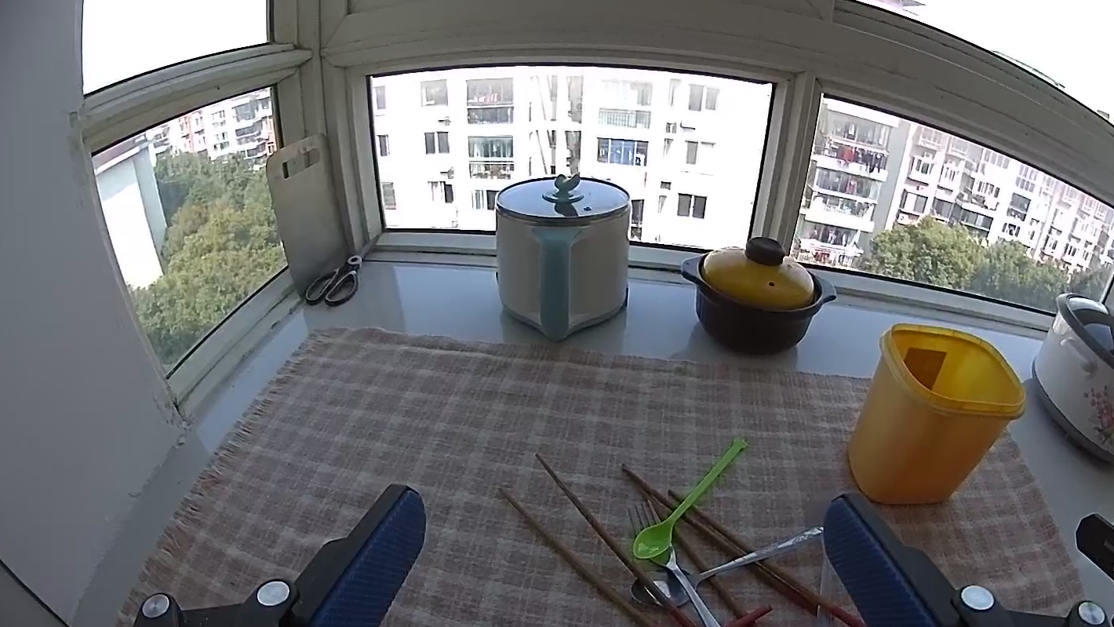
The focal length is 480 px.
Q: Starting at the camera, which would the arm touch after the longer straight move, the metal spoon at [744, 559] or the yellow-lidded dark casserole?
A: the yellow-lidded dark casserole
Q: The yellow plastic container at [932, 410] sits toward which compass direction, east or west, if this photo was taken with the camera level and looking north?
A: east
